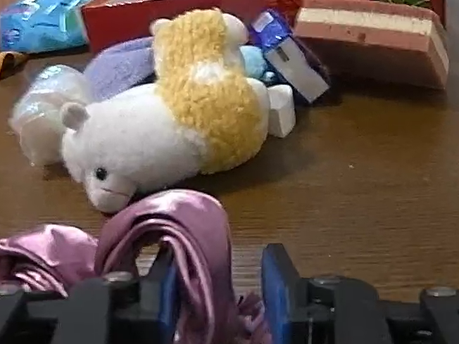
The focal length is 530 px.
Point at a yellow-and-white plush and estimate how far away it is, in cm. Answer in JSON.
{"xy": [134, 143], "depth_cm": 26.9}
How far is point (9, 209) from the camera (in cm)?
29.8
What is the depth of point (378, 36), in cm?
32.2
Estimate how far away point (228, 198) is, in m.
0.278
